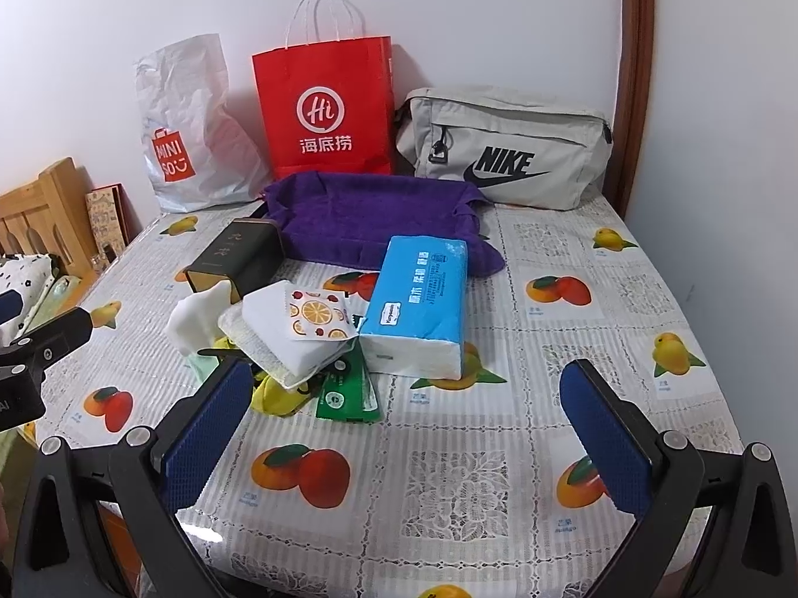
(1) If someone subtracted the length of the blue tissue pack from the length of the grey Nike bag @ (524,149) and got a positive number, did they make an error?
Solution: No.
(2) If the blue tissue pack and the grey Nike bag @ (524,149) were each laid flat in a case, which would need the longer case, the grey Nike bag @ (524,149) or the blue tissue pack?
Solution: The grey Nike bag.
(3) After turning this image 90 degrees to the right, is the grey Nike bag @ (524,149) in the bottom or top half?
Solution: Bottom.
